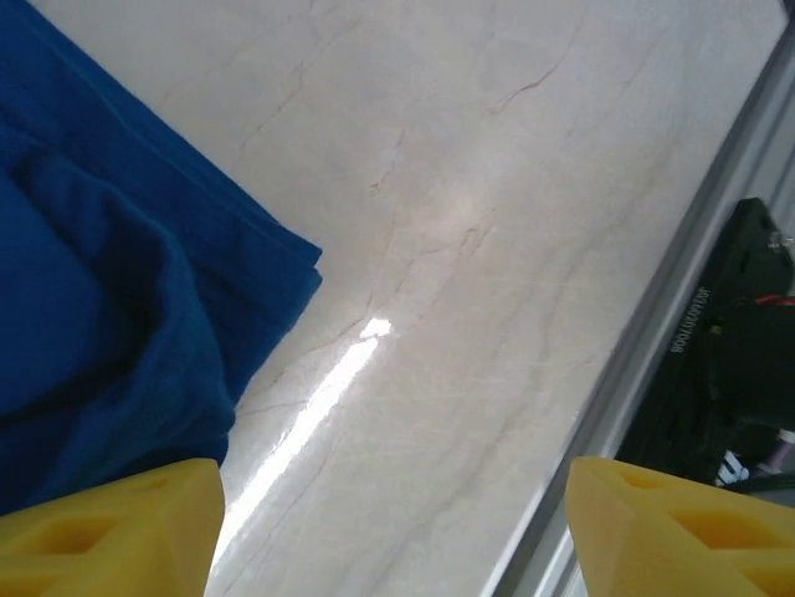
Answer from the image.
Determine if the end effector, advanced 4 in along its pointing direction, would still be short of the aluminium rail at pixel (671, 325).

Yes.

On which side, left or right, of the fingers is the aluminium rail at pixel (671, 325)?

Right.

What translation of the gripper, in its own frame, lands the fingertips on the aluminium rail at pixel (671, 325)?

Right 5.9 in, down 2.1 in, forward 6.2 in.

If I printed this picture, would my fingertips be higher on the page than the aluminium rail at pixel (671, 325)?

No.

